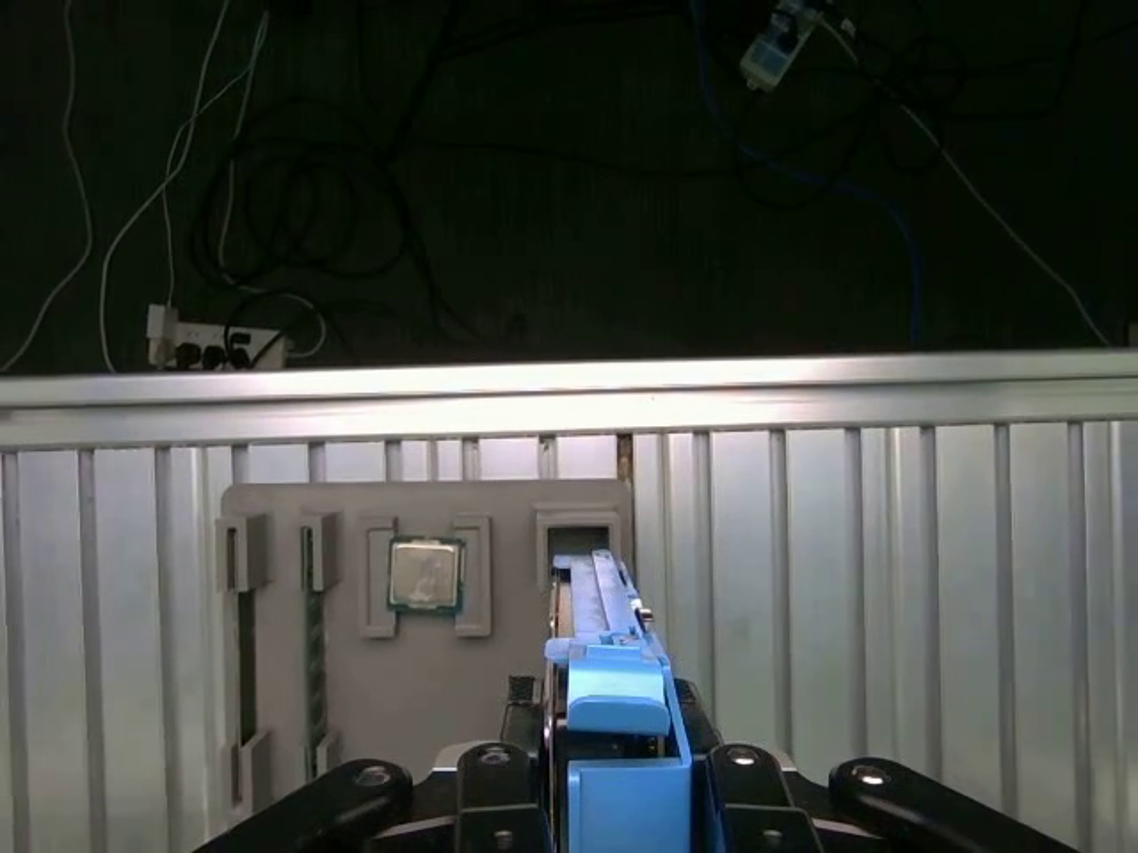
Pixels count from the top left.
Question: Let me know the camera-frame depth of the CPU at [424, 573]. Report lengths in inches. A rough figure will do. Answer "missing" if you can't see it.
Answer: Approx. 13 inches.

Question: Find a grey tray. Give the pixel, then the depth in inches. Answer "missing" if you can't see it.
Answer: [518, 516], 14 inches

